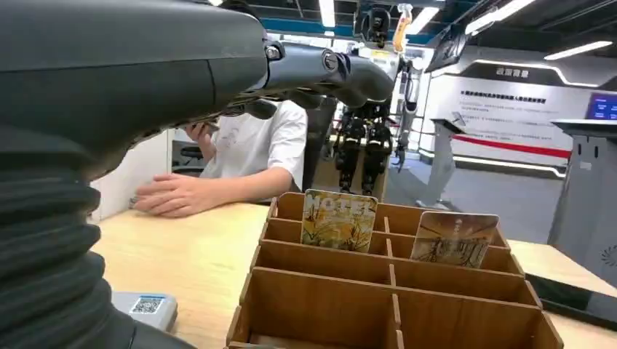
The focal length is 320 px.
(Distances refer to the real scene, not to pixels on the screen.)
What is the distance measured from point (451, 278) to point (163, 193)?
0.497 m

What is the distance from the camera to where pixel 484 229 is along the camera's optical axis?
227 millimetres

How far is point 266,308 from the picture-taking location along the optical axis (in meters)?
0.229

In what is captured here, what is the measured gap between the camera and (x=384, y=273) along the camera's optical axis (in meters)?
0.239

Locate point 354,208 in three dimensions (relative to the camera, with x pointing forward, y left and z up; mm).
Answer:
(240, -36, -24)

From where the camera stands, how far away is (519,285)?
23.4cm

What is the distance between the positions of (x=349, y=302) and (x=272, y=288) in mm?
56

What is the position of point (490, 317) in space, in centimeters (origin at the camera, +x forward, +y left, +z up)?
(21.6, -12.7, -9.7)

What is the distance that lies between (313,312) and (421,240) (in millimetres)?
96

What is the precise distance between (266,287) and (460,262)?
0.493 ft

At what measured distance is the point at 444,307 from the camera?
217 mm

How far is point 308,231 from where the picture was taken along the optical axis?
0.252m

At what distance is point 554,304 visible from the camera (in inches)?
15.67

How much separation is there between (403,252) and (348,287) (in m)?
0.068

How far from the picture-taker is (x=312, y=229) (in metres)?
0.251

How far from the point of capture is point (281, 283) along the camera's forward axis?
0.223 metres

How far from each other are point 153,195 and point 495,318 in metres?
0.532

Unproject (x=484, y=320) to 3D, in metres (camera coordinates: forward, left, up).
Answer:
(0.217, -0.123, -0.100)
